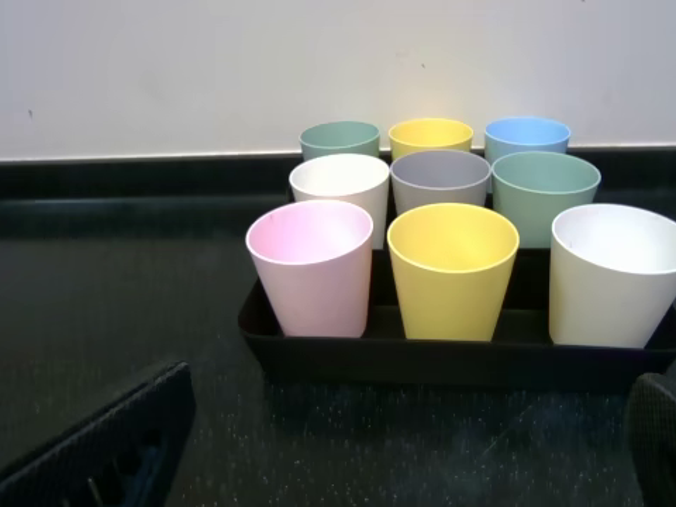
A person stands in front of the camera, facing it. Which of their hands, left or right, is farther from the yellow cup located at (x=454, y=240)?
right
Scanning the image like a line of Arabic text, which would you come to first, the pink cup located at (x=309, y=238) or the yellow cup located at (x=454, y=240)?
the yellow cup
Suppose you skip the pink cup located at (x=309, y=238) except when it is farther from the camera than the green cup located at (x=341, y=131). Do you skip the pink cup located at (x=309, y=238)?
yes
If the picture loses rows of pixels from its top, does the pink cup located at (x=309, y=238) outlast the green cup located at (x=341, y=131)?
yes
